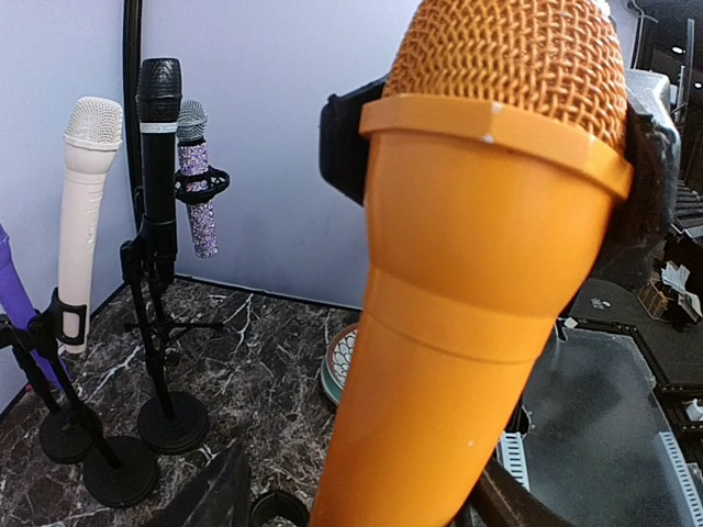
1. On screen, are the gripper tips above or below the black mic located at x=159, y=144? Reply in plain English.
In the photo, the gripper tips are below the black mic located at x=159, y=144.
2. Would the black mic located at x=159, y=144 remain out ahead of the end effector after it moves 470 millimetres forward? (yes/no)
No.
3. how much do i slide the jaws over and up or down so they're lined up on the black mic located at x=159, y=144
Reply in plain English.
Roughly 174 millimetres to the left and 63 millimetres up.
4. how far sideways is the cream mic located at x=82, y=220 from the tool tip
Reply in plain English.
Around 208 millimetres to the left.
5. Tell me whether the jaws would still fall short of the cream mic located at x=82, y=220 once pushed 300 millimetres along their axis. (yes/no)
No.
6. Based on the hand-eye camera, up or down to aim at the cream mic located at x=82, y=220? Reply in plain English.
Direction: up.
